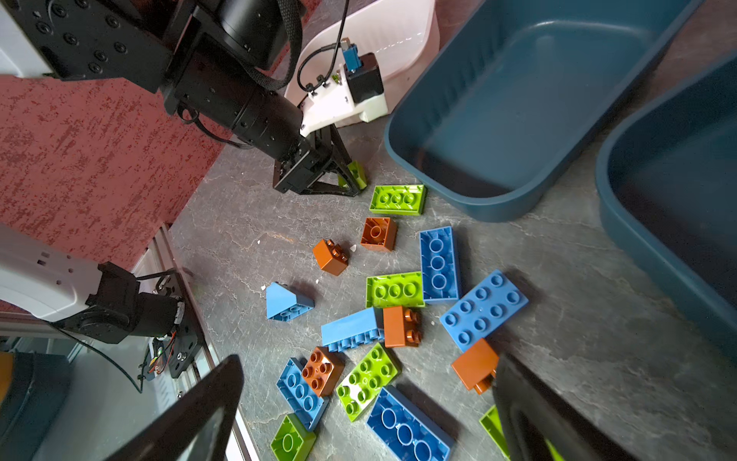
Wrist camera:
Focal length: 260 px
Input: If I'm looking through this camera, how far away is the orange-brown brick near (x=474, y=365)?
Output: 0.187m.
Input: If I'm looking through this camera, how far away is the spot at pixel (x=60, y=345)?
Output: 0.626m.
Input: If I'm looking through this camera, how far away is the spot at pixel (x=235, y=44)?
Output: 0.198m.
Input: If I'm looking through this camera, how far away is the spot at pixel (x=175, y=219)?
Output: 0.634m.
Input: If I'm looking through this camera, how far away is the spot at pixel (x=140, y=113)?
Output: 0.557m.
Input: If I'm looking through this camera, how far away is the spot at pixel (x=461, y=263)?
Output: 0.249m.
